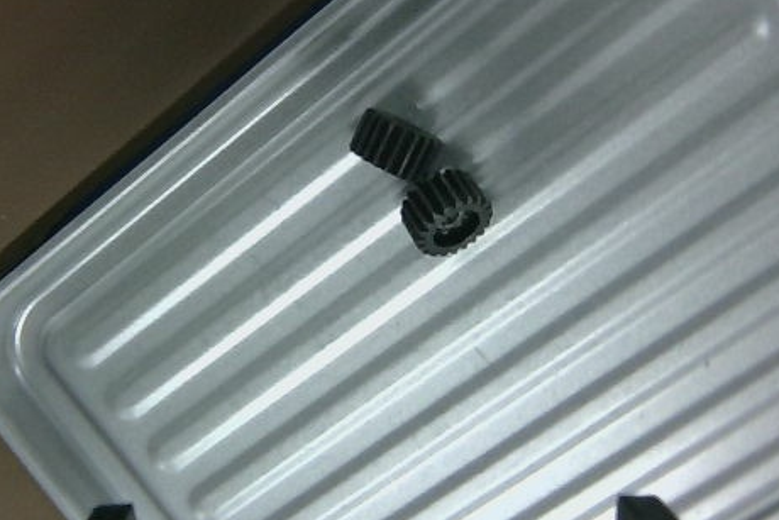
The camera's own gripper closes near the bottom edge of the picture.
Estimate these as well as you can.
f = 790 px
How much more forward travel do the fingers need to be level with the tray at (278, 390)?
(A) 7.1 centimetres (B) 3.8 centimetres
A
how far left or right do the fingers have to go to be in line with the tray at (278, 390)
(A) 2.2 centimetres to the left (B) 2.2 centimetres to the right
A
